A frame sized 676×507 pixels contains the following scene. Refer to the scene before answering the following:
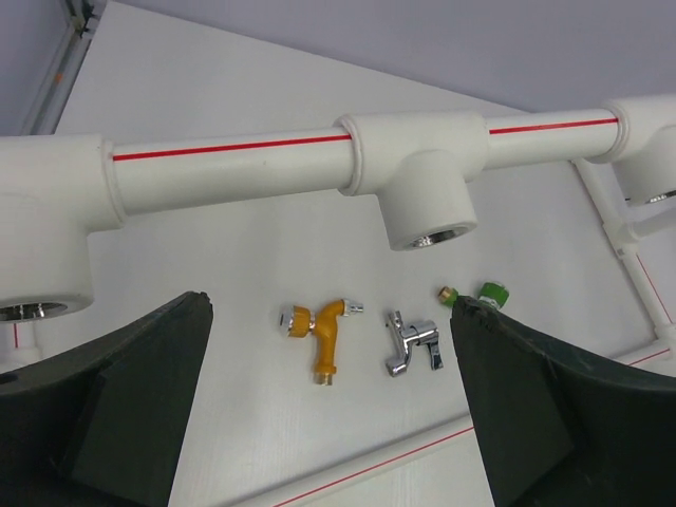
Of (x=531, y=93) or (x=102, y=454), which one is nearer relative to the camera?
(x=102, y=454)

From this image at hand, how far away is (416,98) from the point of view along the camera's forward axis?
0.719 meters

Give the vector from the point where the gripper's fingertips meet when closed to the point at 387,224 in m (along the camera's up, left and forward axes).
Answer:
(0.031, -0.023, 0.023)

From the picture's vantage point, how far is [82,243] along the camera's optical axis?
0.425 feet

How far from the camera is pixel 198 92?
0.607m

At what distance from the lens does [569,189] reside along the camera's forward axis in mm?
738

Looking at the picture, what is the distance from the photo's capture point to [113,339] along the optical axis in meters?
0.099

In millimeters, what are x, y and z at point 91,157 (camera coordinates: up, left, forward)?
(30, 75, 124)

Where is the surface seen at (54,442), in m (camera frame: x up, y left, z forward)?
(-0.031, 0.047, 0.068)

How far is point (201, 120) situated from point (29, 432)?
1.943ft

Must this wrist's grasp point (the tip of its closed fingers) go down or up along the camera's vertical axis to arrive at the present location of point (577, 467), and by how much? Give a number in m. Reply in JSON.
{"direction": "down", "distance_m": 0.020}

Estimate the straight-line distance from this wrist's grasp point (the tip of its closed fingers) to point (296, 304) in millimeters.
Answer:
390

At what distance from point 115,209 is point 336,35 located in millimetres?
632

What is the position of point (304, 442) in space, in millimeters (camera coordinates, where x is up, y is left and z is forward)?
(-216, 40, 479)

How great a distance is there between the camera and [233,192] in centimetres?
14.7

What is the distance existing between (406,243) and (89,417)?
0.403 feet

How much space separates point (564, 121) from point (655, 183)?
0.067m

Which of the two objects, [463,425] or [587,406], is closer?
[587,406]

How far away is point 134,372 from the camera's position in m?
0.095

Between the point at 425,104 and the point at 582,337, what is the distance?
459 millimetres

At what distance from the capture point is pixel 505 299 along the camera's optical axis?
0.587m

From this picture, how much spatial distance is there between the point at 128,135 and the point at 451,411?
56.4 cm

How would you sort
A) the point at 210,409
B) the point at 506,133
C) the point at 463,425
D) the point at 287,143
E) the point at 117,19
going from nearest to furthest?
the point at 287,143, the point at 506,133, the point at 210,409, the point at 463,425, the point at 117,19

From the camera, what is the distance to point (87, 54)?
581 mm

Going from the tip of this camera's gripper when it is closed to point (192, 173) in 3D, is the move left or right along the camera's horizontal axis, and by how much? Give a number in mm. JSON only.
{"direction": "left", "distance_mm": 45}

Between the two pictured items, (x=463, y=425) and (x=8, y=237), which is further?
(x=463, y=425)

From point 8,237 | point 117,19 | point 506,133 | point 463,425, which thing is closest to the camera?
point 8,237
